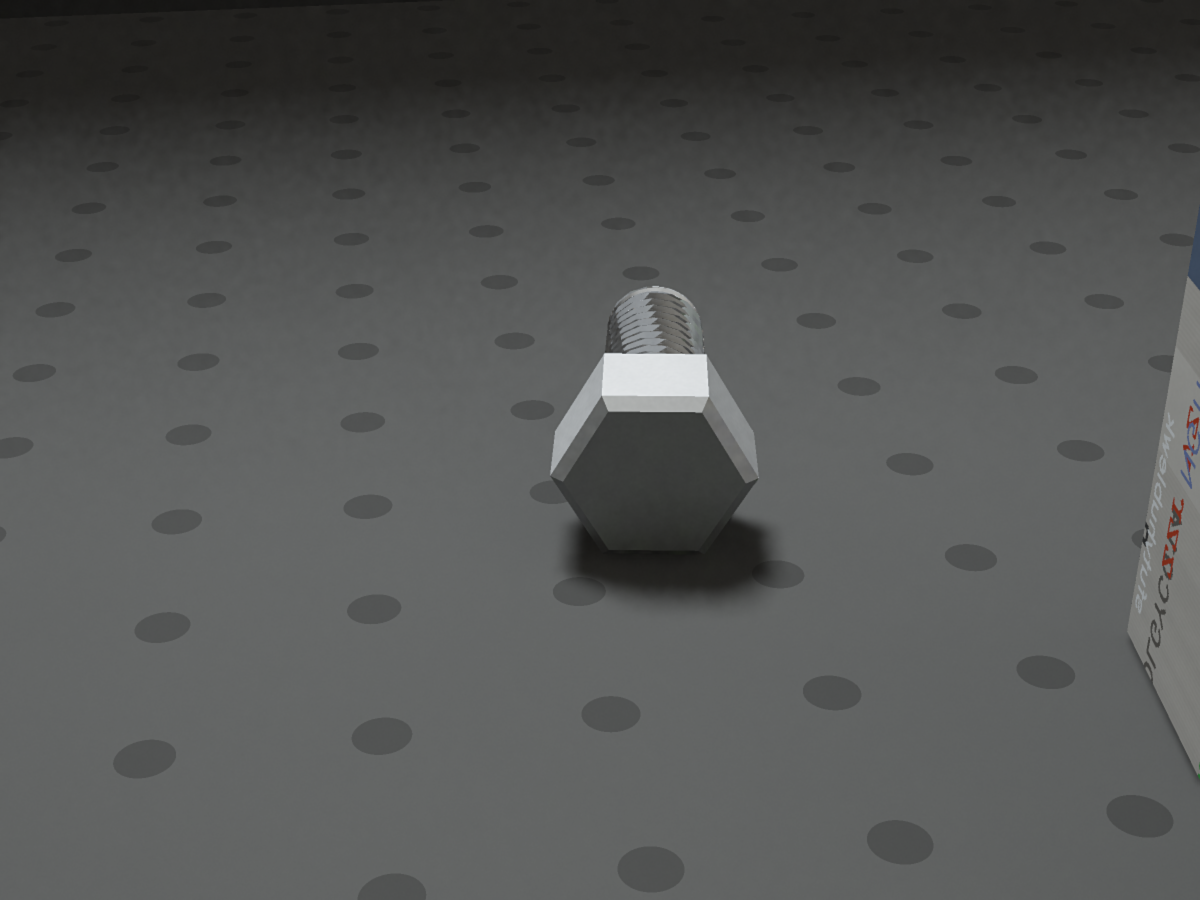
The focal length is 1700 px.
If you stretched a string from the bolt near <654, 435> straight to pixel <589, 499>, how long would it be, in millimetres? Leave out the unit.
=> 13
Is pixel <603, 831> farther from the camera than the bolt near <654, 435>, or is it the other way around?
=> bolt near <654, 435>
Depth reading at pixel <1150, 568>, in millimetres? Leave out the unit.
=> 212
